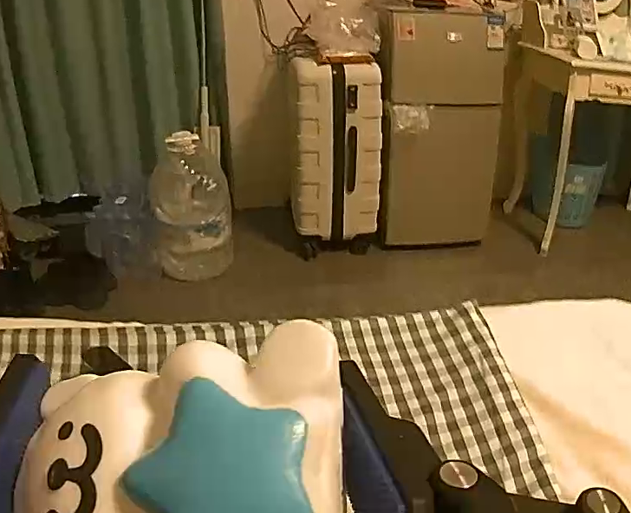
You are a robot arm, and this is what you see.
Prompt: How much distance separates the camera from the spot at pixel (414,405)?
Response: 0.440 metres

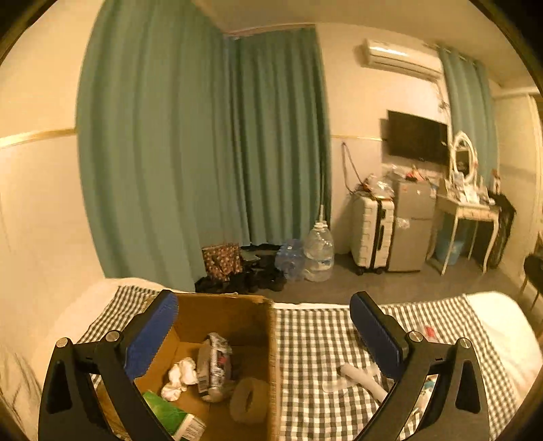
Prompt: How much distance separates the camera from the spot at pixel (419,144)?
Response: 1.381 metres

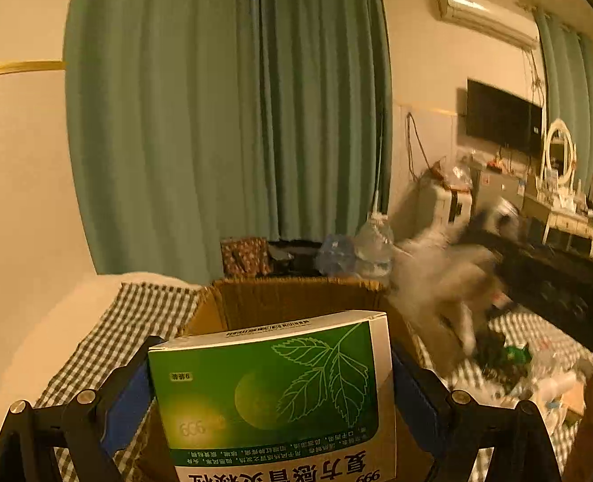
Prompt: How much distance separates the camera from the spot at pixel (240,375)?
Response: 0.083 metres

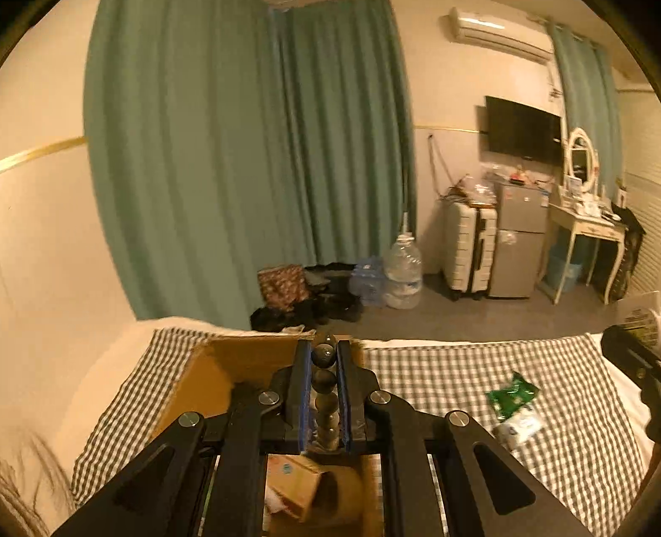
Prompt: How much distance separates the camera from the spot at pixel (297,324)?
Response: 1.416 metres

